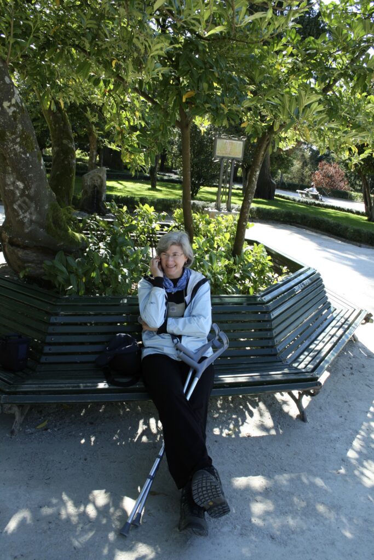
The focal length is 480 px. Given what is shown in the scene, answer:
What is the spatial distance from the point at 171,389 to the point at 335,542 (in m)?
1.34

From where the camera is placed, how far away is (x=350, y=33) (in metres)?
4.66

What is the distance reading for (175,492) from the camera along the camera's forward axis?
3.15m

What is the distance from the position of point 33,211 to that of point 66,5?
237 centimetres

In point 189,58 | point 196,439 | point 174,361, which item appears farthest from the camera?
point 189,58

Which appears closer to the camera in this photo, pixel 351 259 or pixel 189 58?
pixel 189 58

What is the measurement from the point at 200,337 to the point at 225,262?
1.92 metres

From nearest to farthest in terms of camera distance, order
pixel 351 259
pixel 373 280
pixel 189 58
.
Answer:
pixel 189 58 < pixel 373 280 < pixel 351 259

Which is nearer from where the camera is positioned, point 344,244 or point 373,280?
point 373,280

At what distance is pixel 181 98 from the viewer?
4.52m

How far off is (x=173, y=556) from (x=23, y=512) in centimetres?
92

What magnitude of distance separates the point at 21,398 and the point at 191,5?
10.5 ft

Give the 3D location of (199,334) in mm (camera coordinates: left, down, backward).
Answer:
(-96, 419, -3678)

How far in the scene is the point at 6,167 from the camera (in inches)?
183

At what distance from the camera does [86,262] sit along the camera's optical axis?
4590mm

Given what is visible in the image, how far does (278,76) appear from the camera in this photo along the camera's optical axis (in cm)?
518

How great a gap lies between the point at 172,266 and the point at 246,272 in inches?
70.9

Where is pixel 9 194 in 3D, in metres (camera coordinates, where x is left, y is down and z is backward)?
(1.74, -0.83, -4.71)

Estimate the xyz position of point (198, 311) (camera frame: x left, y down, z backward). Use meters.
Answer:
(-0.09, 0.25, -3.72)

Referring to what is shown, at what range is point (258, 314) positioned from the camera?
446 centimetres

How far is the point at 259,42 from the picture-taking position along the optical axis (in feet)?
15.2

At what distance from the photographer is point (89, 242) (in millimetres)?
5289
